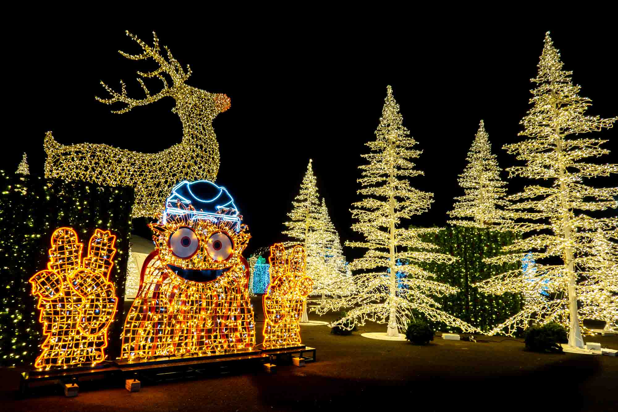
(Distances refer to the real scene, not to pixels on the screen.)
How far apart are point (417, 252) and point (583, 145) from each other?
5.44 meters

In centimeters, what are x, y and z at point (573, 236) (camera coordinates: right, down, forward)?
(740, 86, 1083)

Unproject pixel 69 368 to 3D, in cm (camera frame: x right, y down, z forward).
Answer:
(-326, 221, 527)

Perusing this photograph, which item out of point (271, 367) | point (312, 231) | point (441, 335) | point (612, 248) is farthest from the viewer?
point (312, 231)

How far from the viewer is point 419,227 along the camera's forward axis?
14266mm

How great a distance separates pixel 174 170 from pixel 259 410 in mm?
7768

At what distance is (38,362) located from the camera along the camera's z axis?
16.8 ft

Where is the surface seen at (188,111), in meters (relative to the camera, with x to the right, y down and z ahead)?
(-3.49, -2.74, 11.20)

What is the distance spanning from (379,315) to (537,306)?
4.31 meters

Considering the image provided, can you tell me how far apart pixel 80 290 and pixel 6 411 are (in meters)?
1.55

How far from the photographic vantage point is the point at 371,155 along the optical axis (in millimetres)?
12719

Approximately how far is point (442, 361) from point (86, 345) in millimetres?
6592

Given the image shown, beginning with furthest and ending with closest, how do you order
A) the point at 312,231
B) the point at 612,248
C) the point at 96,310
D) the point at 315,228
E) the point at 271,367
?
the point at 312,231
the point at 315,228
the point at 612,248
the point at 271,367
the point at 96,310

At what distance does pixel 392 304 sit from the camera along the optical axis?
11.7 meters

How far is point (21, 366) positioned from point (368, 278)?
8.85 meters

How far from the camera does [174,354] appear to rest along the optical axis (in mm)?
6117

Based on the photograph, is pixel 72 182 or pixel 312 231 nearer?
pixel 72 182

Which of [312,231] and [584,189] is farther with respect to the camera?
[312,231]

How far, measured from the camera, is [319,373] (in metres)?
6.62

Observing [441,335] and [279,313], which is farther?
[441,335]

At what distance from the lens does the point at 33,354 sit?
659 centimetres

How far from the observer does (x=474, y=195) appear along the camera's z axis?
63.9 ft

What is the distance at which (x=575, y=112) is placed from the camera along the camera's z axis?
10.9m
